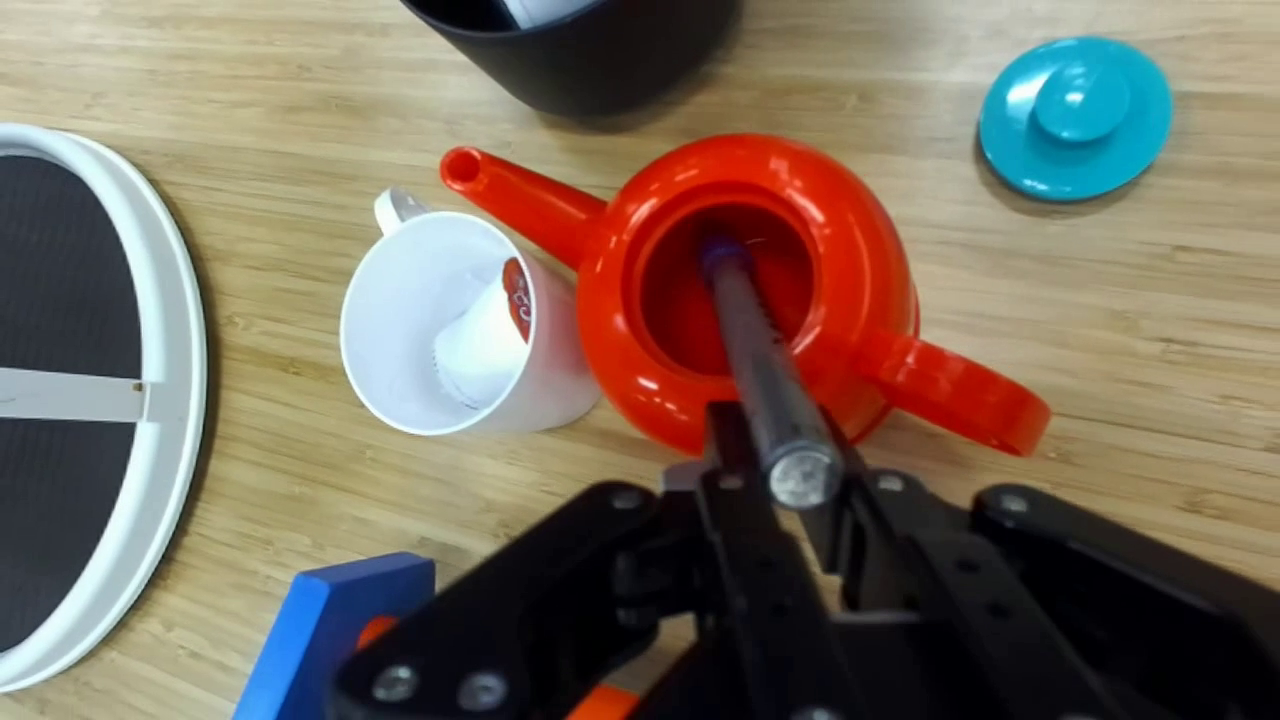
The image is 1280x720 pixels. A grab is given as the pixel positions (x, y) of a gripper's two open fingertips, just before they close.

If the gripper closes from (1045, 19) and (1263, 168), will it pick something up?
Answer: No

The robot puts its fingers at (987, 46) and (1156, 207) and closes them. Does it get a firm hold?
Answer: Yes

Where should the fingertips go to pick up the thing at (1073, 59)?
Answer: [[957, 85], [1191, 168]]

